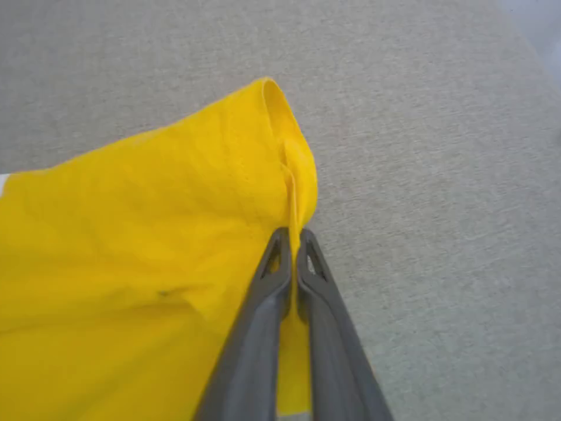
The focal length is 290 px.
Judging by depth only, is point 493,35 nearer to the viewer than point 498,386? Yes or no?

no

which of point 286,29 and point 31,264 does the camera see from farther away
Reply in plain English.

In this photo, of point 286,29 and point 31,264, the more distant one is point 286,29.

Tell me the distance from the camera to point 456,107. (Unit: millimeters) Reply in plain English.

The range from the camera to point 456,107 is 171 mm.

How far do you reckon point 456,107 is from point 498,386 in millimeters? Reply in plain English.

distance from point 456,107 to point 498,386 is roughly 149 mm

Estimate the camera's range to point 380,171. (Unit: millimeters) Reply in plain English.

The camera depth at point 380,171 is 155 mm.

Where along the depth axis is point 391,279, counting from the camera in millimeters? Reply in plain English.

Point 391,279 lies at roughly 140 mm from the camera.

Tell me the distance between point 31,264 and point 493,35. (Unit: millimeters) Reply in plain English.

The direct distance between point 31,264 and point 493,35 works out to 304 mm.

